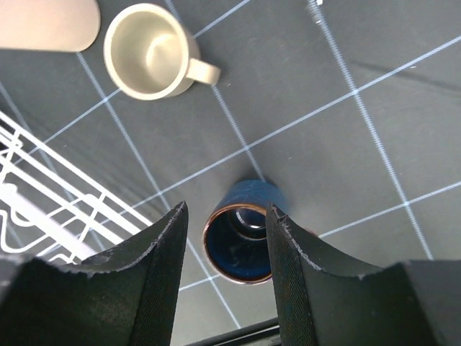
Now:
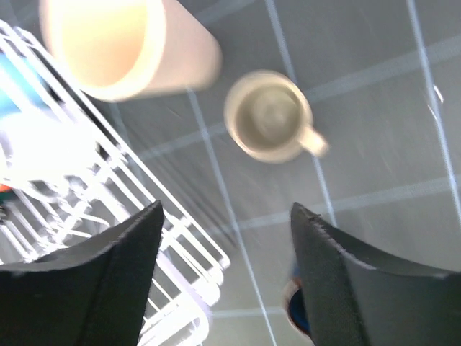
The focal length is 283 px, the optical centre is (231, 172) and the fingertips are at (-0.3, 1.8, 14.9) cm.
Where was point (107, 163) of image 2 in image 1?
[7, 158]
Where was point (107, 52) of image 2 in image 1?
out of view
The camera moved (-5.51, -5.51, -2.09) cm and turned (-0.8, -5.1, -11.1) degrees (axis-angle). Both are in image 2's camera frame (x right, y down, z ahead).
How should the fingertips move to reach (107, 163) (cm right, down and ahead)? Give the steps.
Same point in image 1: (7, 158)
Lens distortion: small
Corrected for the turn = (7, 158) rotated by (0.8, 5.1, 11.1) degrees = (52, 117)
Parallax in x = 52 - 107 = -55 px
Pixels from centre = 52 - 231 = -179 px
Depth = (focal length · move right - pixels from centre · move ahead) / parallax = (283 · (-5.51) - (-179) · (-2.09)) / (-55) = (-1559.33 - 374.11) / (-55) = -1933.44 / (-55) = 35.2 cm
Right of the camera = (x - centre x) · depth / focal length = (107 - 231) · 35.2 / 283 = -15.4 cm
Down from the camera = (y - centre y) · depth / focal length = (163 - 172) · 35.2 / 283 = -1.1 cm
Offset = (right, down, depth) - fingertips = (-15.4, -1.1, 35.2) - (-0.3, 1.8, 14.9) = (-15.1, -2.9, 20.3) cm
Between the fingers? no
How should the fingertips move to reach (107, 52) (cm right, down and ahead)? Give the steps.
Same point in image 1: out of view, so can't triangulate
Depth by eye ≈ 21.5 cm
Right of the camera = (x - centre x) · depth / focal length = (107 - 231) · 21.5 / 283 = -9.4 cm
Down from the camera = (y - centre y) · depth / focal length = (52 - 172) · 21.5 / 283 = -9.1 cm
Offset = (right, down, depth) - fingertips = (-9.4, -9.1, 21.5) - (-0.3, 1.8, 14.9) = (-9.1, -10.9, 6.6) cm
Between the fingers? no
